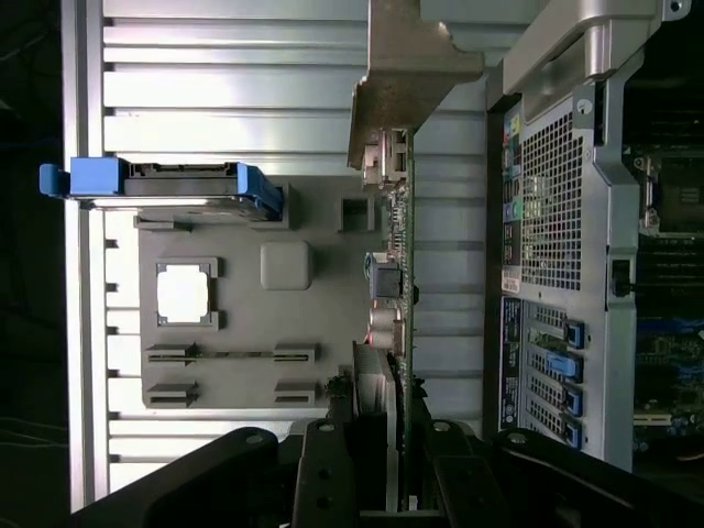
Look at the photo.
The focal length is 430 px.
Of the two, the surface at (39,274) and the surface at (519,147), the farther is the surface at (39,274).
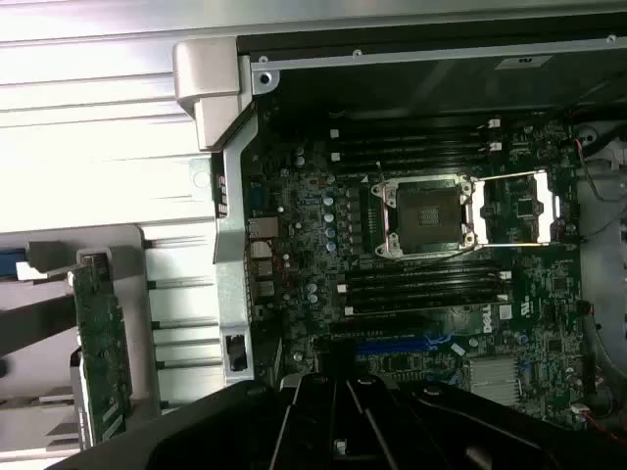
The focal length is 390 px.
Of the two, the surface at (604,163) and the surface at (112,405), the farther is the surface at (604,163).
